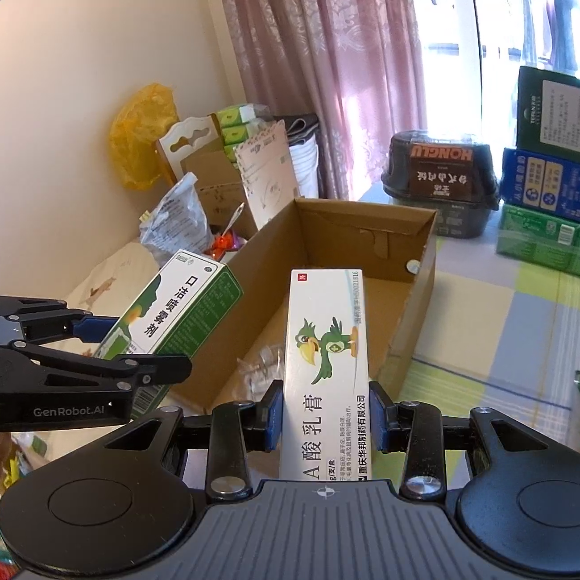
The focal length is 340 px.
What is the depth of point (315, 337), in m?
0.137
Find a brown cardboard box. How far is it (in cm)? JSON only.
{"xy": [374, 238], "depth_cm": 45.2}
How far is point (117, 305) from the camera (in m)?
1.068
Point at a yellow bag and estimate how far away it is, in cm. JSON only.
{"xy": [148, 113], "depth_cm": 109.9}
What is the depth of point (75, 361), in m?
0.121
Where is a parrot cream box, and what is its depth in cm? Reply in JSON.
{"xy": [327, 424], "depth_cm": 11.9}
